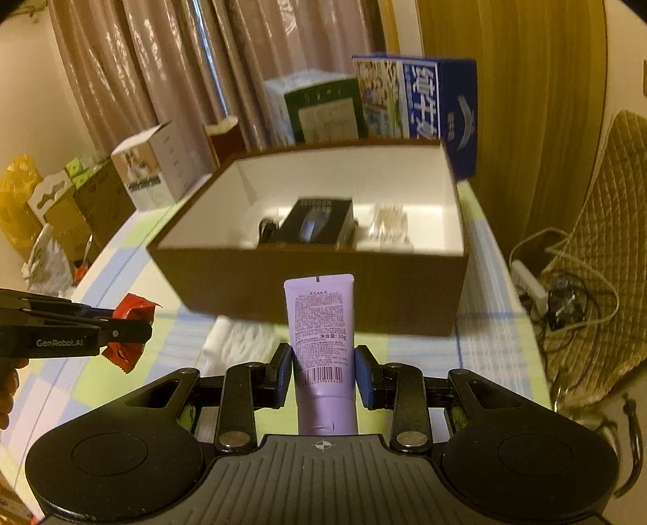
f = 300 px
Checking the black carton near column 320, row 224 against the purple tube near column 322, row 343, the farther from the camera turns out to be the black carton.
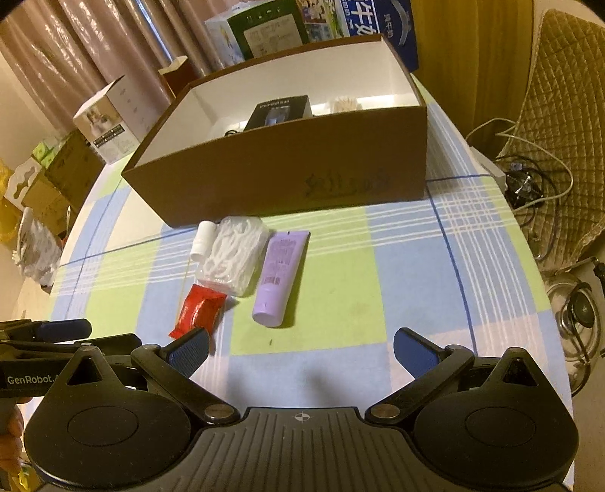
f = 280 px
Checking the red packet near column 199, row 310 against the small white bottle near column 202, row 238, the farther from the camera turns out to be the small white bottle.
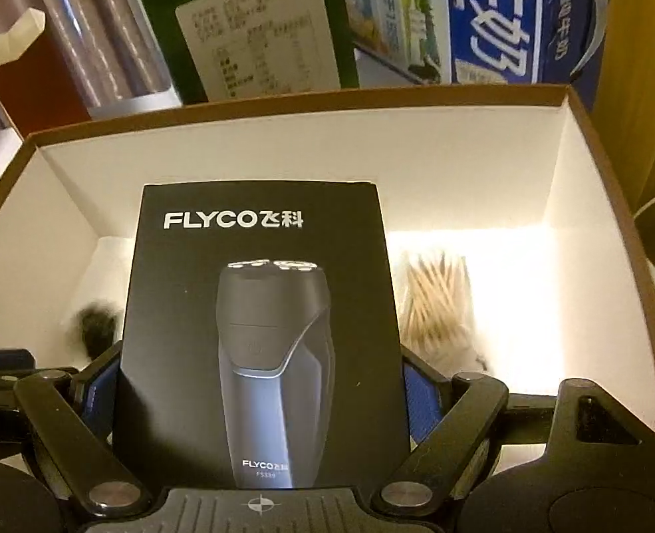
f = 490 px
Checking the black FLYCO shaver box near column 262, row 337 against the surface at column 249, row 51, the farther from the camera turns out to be the surface at column 249, row 51.
